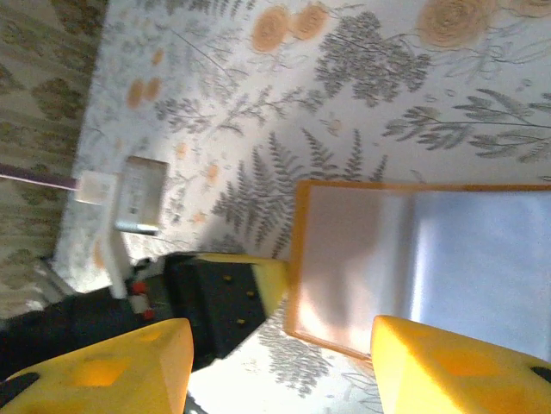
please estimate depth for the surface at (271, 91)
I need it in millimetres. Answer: roughly 271 mm
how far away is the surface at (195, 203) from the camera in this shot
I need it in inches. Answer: roughly 12.3 in
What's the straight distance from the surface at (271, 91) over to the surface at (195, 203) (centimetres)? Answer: roughly 12.2 cm
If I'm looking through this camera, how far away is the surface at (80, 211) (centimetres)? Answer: roughly 47.3 cm
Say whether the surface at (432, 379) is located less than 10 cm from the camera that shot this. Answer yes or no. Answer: yes
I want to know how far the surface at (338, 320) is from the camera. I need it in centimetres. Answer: roughly 21.1 cm
